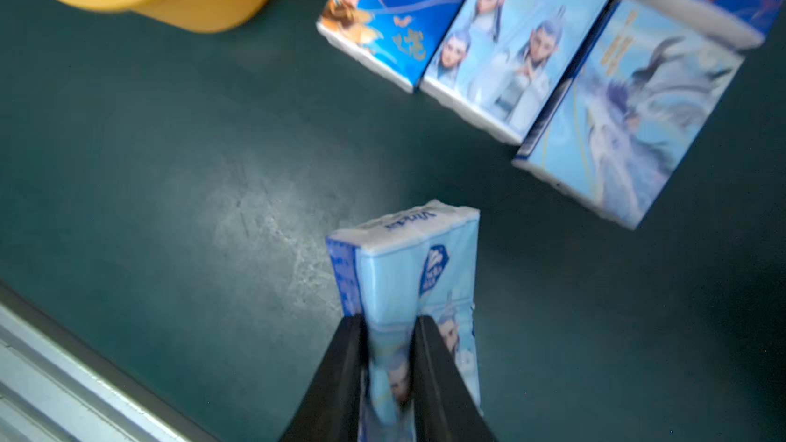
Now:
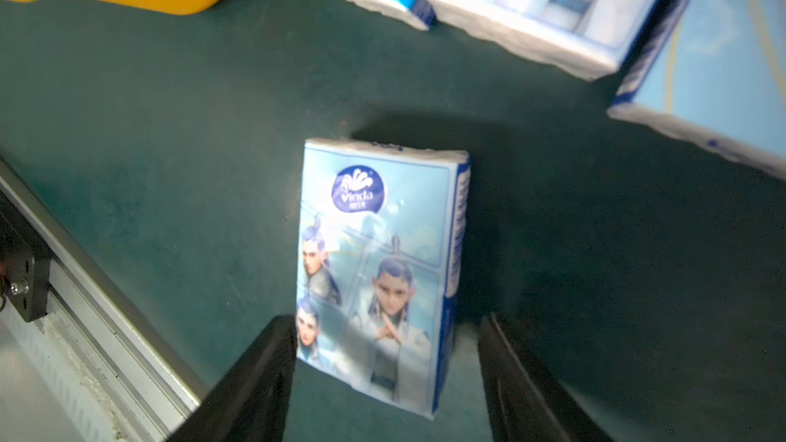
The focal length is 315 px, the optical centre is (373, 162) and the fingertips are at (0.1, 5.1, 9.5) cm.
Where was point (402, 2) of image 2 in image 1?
[410, 80]
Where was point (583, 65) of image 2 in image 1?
[504, 136]
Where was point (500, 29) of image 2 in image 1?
[465, 108]
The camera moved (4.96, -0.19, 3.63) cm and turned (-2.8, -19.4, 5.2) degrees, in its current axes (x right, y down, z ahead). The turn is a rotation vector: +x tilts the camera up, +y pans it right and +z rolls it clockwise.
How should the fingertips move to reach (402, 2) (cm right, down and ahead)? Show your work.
Same point in image 1: (410, 80)
Lens distortion: small
Corrected for the turn = (410, 80) rotated by (2.8, 19.4, -5.2) degrees = (519, 45)
Parallax in x = 519 - 402 = 117 px
Pixels from centre = 519 - 373 = 146 px
Depth = (focal length * move right - pixels from centre * move ahead) / parallax = (315 * 4.96 - 146 * 3.63) / 117 = (1562.4 - 529.98) / 117 = 1032.42 / 117 = 8.8 cm
Right of the camera: about 0.8 cm
Down from the camera: about -4.2 cm
Offset = (right, down, depth) - fingertips = (0.8, -4.2, 8.8) - (0.1, 5.1, 9.5) = (0.7, -9.3, -0.7) cm
Would closing now pinch that exact spot? no
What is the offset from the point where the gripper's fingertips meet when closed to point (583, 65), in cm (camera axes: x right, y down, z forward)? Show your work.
Same point in image 1: (504, 136)
Lens distortion: small
Corrected for the turn = (504, 136) rotated by (2.8, 19.4, -5.2) degrees = (653, 92)
Parallax in x = 653 - 583 = 70 px
Pixels from centre = 653 - 373 = 280 px
Depth = (focal length * move right - pixels from centre * move ahead) / parallax = (315 * 4.96 - 280 * 3.63) / 70 = (1562.4 - 1016.4) / 70 = 546 / 70 = 7.8 cm
Right of the camera: about 5.2 cm
Down from the camera: about -2.2 cm
Offset = (right, down, depth) - fingertips = (5.2, -2.2, 7.8) - (0.1, 5.1, 9.5) = (5.1, -7.3, -1.7) cm
Would closing now pinch that exact spot? no
